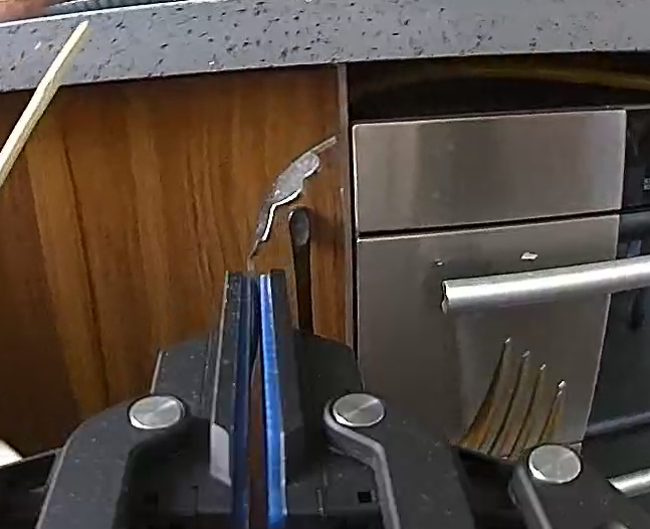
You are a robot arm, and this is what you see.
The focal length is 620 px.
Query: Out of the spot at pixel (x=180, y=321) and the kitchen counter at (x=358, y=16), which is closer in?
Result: the kitchen counter at (x=358, y=16)
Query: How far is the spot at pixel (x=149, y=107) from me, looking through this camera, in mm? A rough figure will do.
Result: 375 millimeters
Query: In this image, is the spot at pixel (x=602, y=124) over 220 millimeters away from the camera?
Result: yep
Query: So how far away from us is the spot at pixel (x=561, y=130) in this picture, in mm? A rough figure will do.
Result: 397 millimeters
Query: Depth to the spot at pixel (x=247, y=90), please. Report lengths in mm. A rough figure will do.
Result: 376 millimeters
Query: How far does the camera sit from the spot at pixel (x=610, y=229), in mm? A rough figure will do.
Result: 427 millimeters
